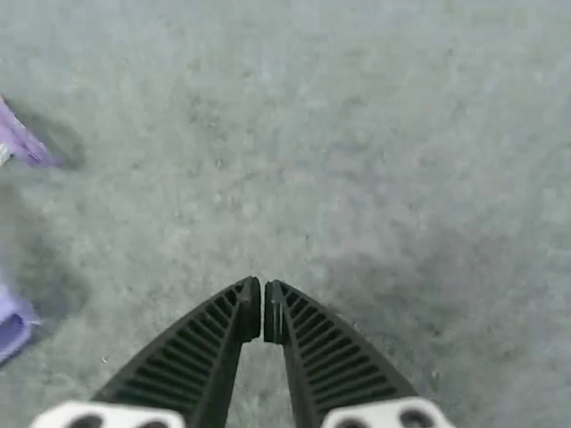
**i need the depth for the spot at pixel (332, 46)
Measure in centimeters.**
33.4

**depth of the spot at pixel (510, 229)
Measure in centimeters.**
24.2

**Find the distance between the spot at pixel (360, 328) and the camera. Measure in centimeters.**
20.8

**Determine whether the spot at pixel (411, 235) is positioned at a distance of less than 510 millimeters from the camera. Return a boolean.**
True

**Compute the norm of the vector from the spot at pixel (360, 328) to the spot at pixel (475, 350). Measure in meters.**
0.058

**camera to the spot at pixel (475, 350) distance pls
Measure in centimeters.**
20.3

